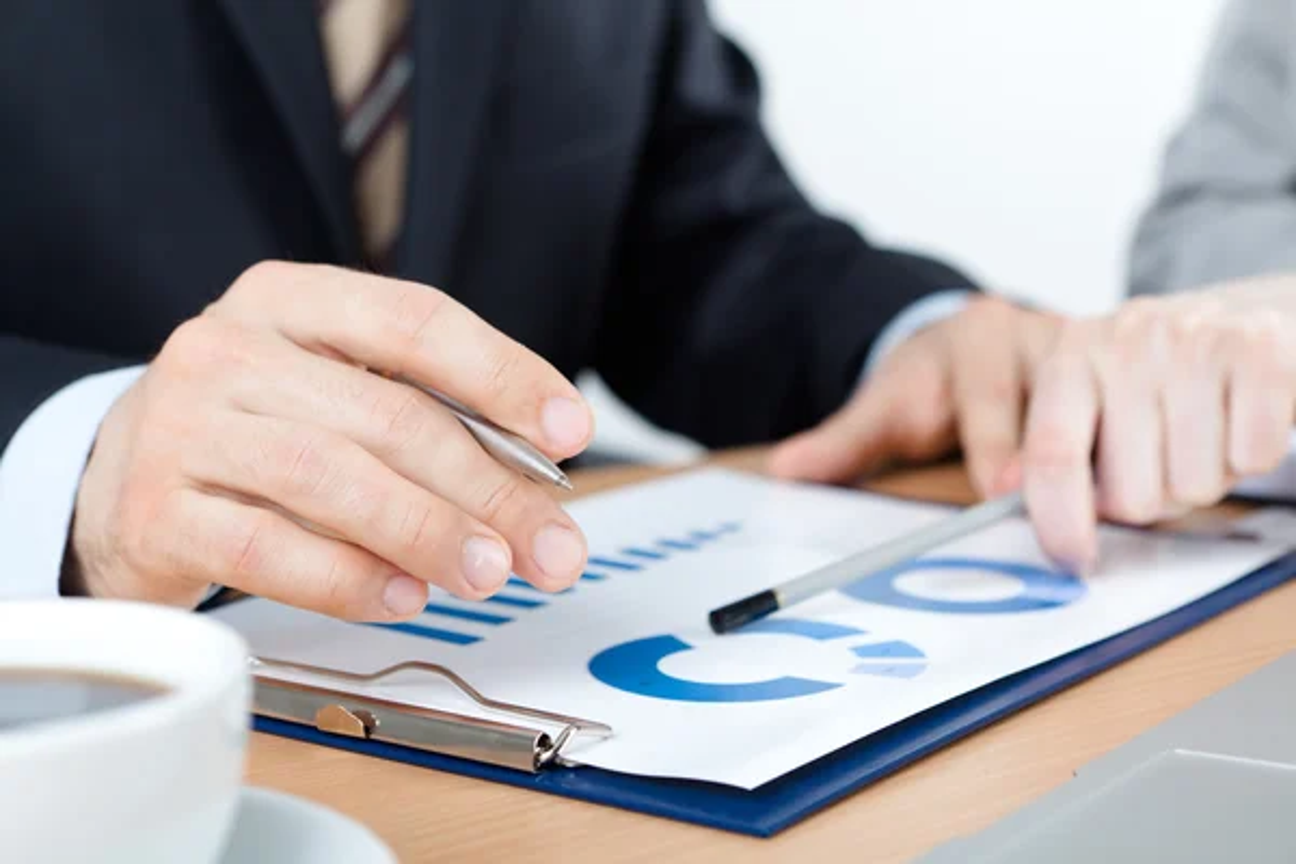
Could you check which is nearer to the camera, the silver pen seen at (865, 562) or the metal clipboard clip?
metal clipboard clip

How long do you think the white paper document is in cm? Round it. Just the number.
31

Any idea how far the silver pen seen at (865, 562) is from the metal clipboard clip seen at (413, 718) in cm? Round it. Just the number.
19

